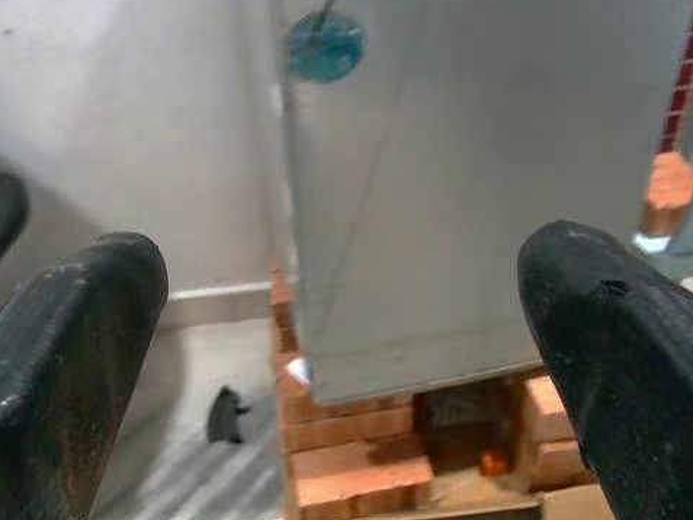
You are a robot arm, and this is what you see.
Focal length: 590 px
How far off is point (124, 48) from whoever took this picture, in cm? ~96.9 cm.
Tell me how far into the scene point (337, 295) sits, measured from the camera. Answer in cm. ~71.4 cm.
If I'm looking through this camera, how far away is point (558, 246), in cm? ~9.5 cm.
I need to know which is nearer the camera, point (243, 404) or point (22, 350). Point (22, 350).
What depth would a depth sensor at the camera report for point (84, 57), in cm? ~96.5 cm.
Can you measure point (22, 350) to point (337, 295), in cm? ~65.4 cm.
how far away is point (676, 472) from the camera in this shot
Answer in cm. ~6.8 cm.
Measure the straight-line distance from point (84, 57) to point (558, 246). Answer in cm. ~105.5 cm.
